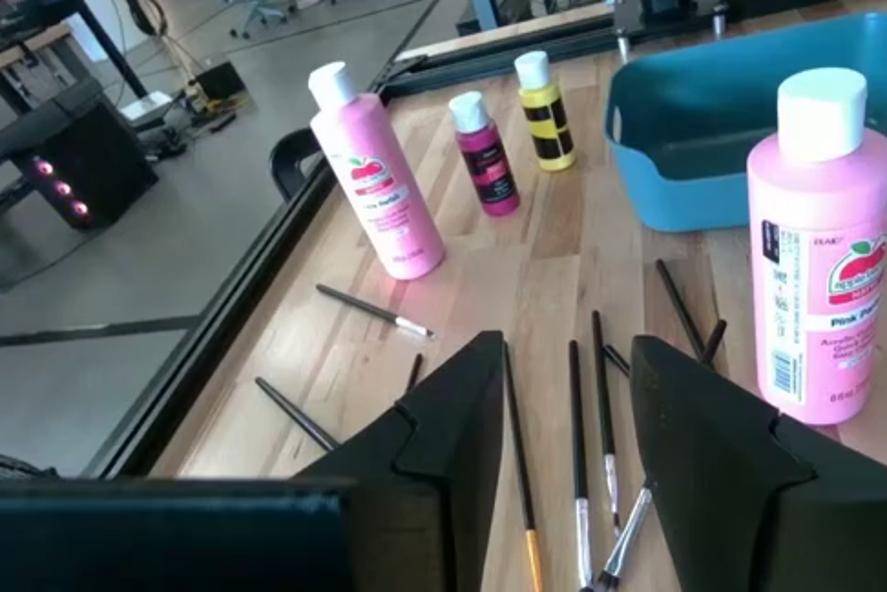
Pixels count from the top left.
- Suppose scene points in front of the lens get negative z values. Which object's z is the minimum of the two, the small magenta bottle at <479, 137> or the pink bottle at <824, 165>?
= the small magenta bottle
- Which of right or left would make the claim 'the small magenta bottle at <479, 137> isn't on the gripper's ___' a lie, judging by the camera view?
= left
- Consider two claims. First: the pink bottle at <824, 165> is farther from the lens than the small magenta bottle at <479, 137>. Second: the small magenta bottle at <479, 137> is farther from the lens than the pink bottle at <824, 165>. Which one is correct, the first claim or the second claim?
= the second claim
